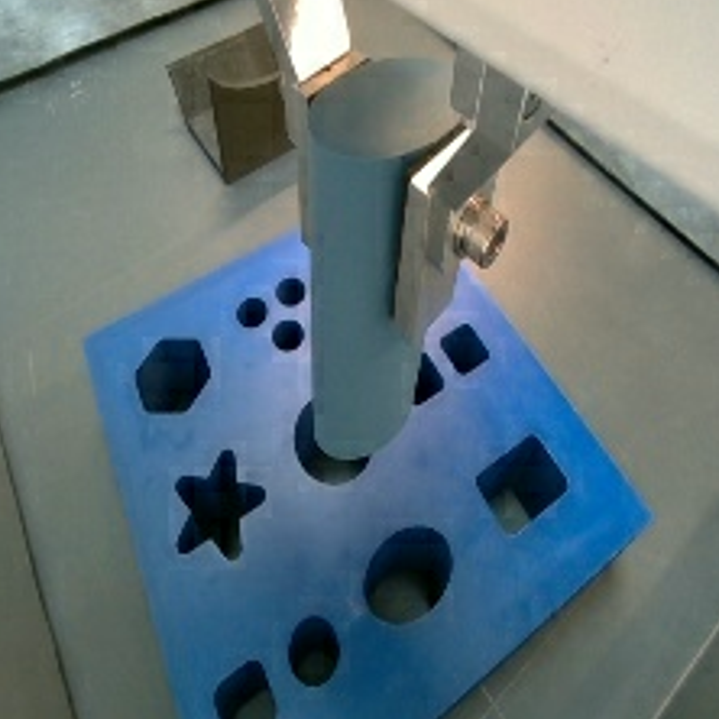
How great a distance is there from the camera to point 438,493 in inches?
10.17

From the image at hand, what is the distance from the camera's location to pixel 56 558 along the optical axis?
0.283 metres

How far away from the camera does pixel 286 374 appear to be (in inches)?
11.34

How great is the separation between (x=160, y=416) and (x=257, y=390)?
0.176ft

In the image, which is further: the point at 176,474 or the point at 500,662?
the point at 176,474

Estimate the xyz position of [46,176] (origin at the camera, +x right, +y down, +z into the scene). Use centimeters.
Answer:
(-27.7, -12.2, 43.6)

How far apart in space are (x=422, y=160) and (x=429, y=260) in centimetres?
1.8

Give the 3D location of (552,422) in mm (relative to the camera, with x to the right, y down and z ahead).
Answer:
(105, 26, 280)

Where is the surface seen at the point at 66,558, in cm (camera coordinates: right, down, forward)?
(-16.9, 8.6, 28.4)

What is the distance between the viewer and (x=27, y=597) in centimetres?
26.2

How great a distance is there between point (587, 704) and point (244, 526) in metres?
0.188

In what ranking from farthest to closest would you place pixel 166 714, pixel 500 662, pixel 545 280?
pixel 545 280, pixel 166 714, pixel 500 662

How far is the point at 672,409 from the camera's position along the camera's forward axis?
0.347 m

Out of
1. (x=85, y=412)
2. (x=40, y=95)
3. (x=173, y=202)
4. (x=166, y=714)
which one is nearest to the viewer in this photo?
(x=166, y=714)

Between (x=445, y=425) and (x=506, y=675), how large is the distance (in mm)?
103

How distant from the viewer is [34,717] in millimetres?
230

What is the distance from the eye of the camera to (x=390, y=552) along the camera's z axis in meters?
0.258

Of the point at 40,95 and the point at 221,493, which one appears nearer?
the point at 221,493

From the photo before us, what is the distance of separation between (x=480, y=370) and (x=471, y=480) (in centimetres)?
5.4

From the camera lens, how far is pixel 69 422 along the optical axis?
1.065 ft

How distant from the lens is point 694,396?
0.352 m

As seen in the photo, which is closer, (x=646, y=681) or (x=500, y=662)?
(x=500, y=662)

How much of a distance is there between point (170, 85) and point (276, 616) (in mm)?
434
